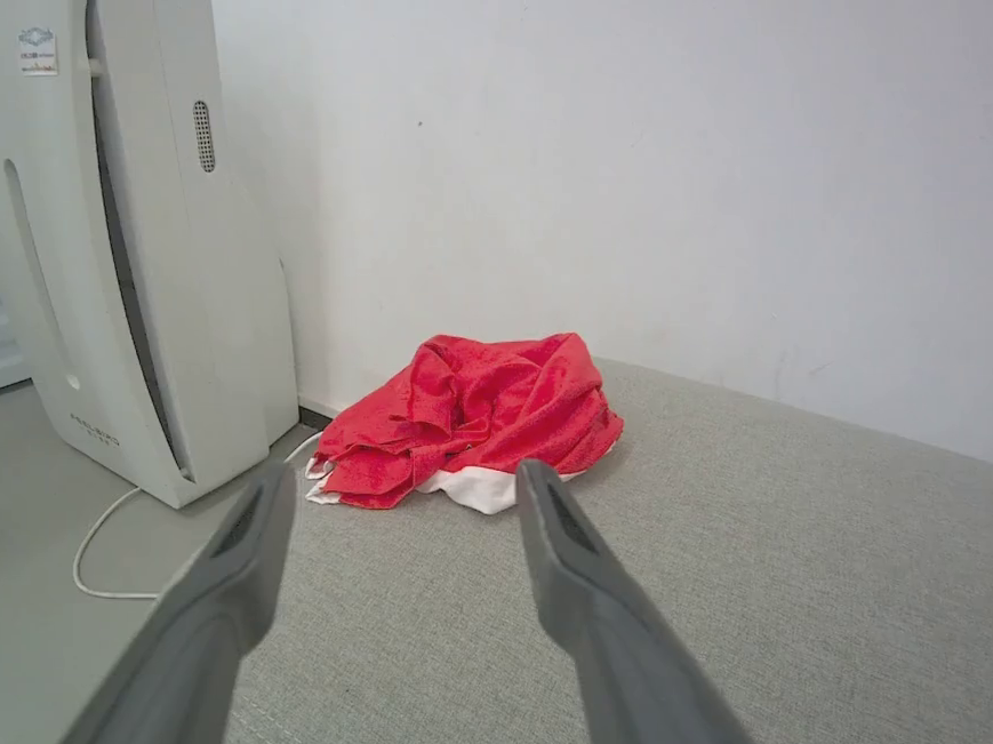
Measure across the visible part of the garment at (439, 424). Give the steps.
Physical size ~ 21.6 cm
Edges: (327, 427), (621, 421)
Size in the image = sqrt((621 - 327)**2 + (427 - 421)**2) = 294 px
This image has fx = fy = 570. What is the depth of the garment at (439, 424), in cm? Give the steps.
Depth = focal length * physical size / size in the image = 570 * 21.6 / 294 = 41.9 cm
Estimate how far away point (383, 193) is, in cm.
87.5
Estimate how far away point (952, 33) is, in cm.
46.5
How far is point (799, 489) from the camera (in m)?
0.365
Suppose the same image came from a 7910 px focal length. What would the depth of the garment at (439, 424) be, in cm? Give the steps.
Depth = focal length * physical size / size in the image = 7910 * 21.6 / 294 = 581.1 cm
